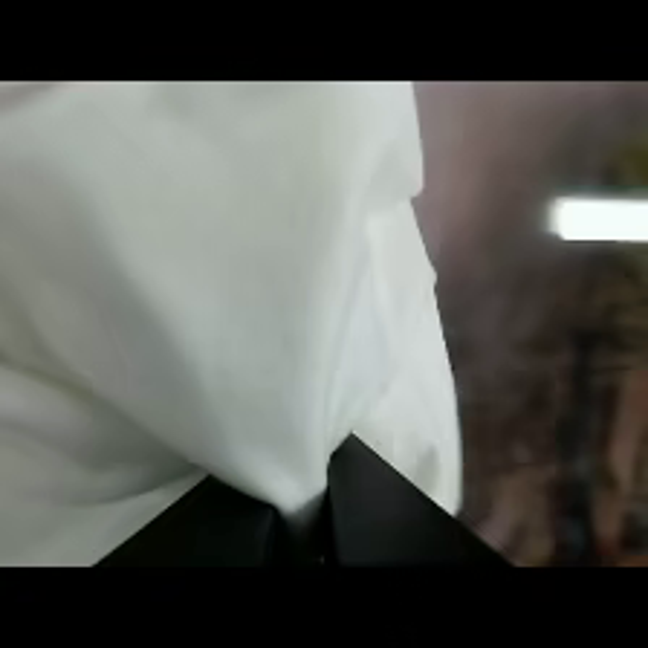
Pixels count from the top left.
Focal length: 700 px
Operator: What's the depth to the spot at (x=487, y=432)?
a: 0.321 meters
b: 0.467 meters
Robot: b: 0.467 meters
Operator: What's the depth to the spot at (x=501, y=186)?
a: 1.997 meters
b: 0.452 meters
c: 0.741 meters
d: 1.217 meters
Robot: b: 0.452 meters
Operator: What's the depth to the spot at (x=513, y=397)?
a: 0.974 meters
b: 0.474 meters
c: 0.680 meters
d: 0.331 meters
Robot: b: 0.474 meters
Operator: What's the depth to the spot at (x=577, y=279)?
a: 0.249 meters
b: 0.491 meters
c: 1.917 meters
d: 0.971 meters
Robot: b: 0.491 meters
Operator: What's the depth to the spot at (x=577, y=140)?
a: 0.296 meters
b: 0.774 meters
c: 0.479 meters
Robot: c: 0.479 meters
